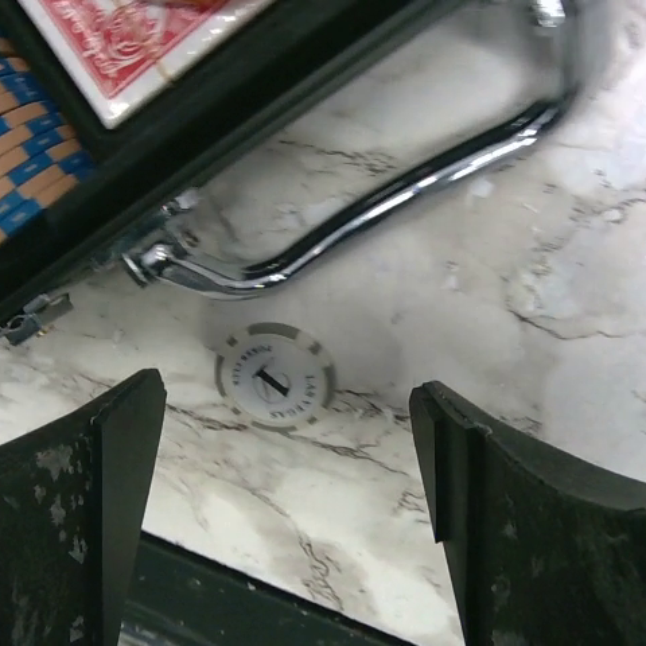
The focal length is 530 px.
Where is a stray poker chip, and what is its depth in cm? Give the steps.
Position in the image: (273, 370)
Edges: (216, 376), (335, 376)
Apparent size = 335 - 216 = 119 px
Real size: about 4.0 cm
Depth = focal length * real size / apparent size = 530 * 4.0 / 119 = 17.8 cm
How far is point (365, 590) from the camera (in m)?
0.210
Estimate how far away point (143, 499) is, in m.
0.132
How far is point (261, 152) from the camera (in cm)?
14.5
